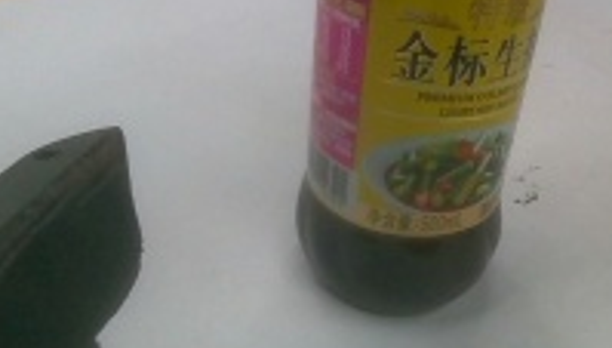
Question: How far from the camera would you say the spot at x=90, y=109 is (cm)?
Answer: Roughly 30.1 cm.

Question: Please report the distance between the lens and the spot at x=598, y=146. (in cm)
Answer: 29.7 cm or so.

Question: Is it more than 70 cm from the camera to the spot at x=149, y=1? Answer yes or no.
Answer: no

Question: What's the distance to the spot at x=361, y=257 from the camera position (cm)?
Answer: I'd say 19.6 cm.

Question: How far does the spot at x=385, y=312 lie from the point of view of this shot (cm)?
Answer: Roughly 20.5 cm.

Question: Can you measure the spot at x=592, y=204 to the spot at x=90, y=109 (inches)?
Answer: Straight line: 8.5 in.

